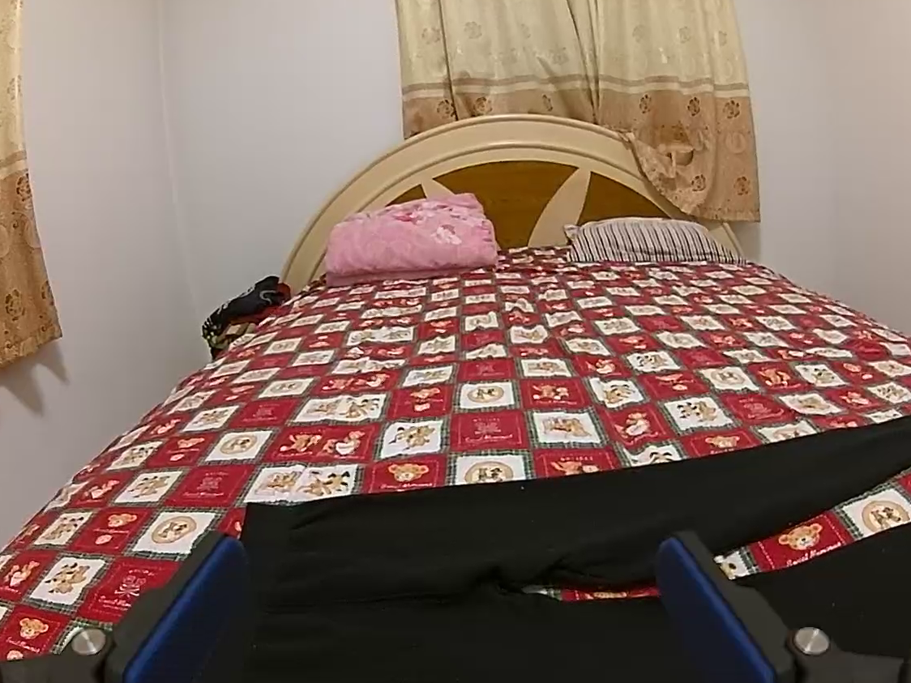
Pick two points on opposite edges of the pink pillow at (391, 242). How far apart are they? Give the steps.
True span ≈ 51.2 cm
Endpoints: (326, 252), (492, 227)
Apparent span = √((492 − 326)² + (252 − 227)²) = 168 px
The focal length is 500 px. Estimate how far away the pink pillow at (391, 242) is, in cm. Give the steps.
Depth = focal length × true span ÷ apparent span = 500 × 51.2 ÷ 168 = 152.4 cm
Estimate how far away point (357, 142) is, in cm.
169.8
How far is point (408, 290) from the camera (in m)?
1.32
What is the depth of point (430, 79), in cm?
153.2
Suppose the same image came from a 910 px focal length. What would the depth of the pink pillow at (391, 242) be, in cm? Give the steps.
Depth = focal length × true span ÷ apparent span = 910 × 51.2 ÷ 168 = 277.3 cm
